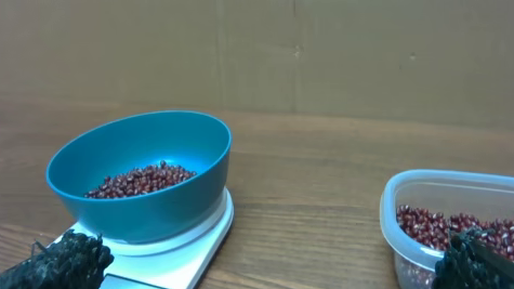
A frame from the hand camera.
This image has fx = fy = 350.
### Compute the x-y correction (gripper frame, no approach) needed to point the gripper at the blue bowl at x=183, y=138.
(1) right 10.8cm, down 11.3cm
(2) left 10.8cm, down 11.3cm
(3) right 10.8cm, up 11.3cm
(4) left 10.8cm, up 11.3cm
2

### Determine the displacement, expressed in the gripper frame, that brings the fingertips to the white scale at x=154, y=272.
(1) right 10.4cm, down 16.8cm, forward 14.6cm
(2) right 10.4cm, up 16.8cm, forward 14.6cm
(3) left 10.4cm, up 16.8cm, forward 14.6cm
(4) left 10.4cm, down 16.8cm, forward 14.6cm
4

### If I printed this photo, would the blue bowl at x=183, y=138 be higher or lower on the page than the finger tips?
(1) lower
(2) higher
2

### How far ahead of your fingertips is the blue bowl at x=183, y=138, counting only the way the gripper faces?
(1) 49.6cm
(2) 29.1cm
2

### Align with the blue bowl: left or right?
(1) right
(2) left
2

